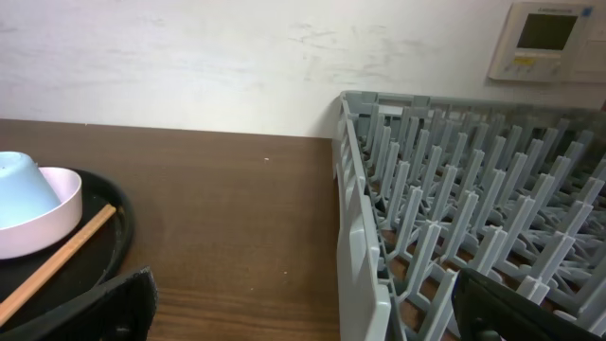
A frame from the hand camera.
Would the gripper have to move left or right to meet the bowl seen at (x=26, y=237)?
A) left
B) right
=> A
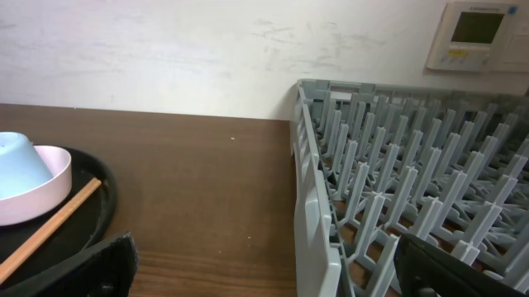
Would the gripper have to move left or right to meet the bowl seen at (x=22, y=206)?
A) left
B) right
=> A
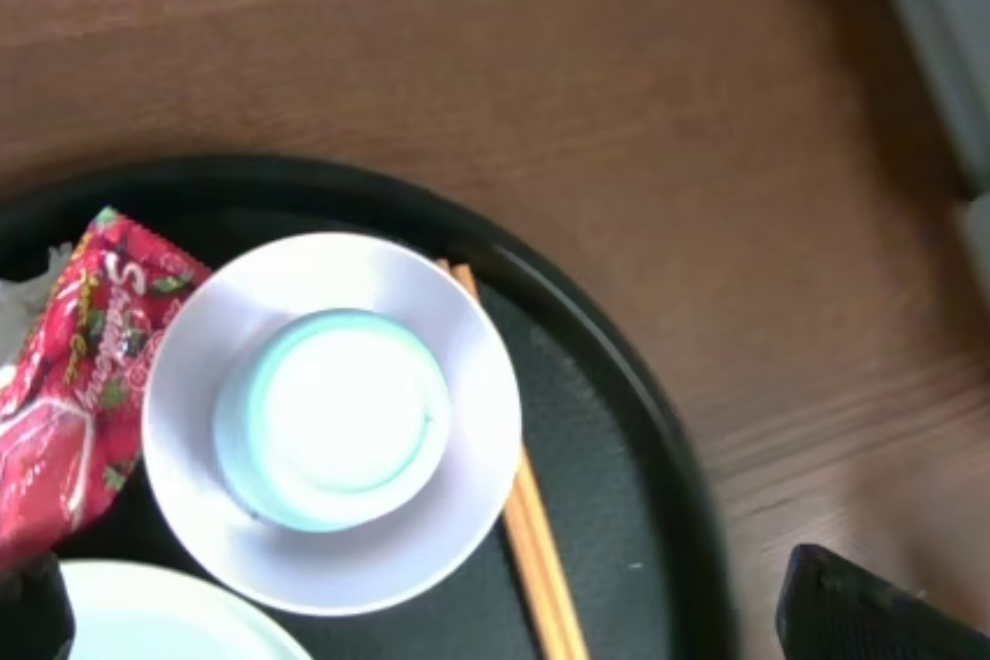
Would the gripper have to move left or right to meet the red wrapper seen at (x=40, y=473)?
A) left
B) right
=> A
